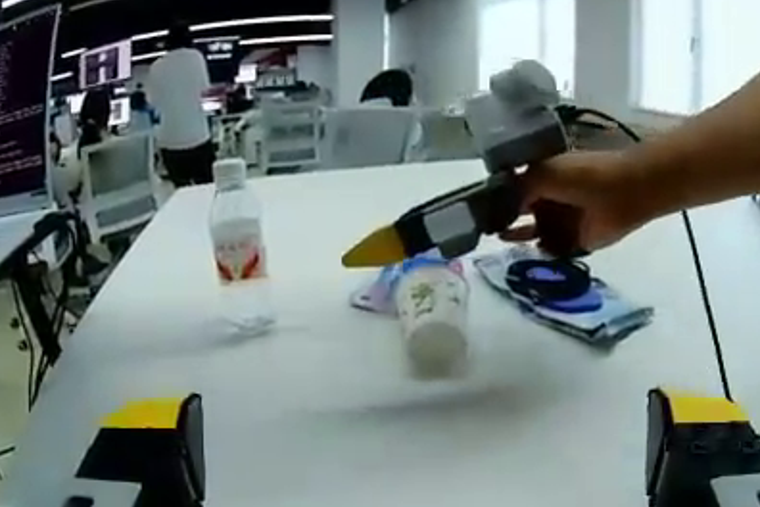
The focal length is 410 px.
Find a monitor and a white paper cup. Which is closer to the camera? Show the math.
Monitor: pixel (106, 64), depth ≈ 238.5 cm
White paper cup: pixel (430, 294), depth ≈ 35.9 cm
Comparison: 35.9 < 238.5
Closer to the camera: white paper cup
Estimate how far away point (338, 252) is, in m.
0.596
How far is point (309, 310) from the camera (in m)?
0.441
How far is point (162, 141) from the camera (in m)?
2.400
